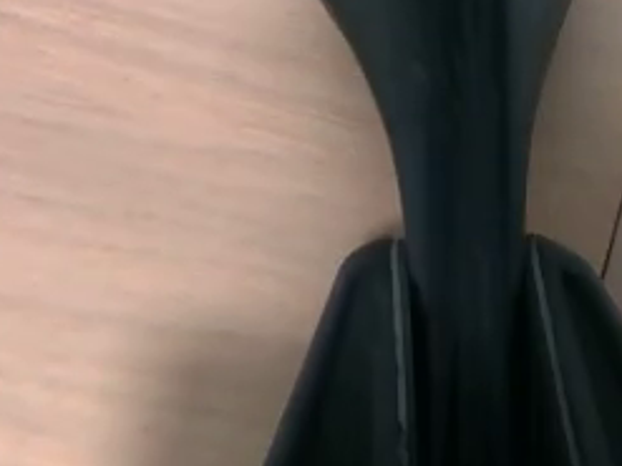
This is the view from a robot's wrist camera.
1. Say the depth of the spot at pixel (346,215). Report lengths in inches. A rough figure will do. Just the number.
5
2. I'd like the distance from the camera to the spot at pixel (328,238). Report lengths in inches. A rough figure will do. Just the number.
5
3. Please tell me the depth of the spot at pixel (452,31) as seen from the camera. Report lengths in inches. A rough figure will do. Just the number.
5
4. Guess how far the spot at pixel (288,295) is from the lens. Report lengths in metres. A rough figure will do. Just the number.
0.13
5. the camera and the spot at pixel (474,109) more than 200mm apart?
no
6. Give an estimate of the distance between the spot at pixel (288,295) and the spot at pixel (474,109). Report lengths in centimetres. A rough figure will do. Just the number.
4
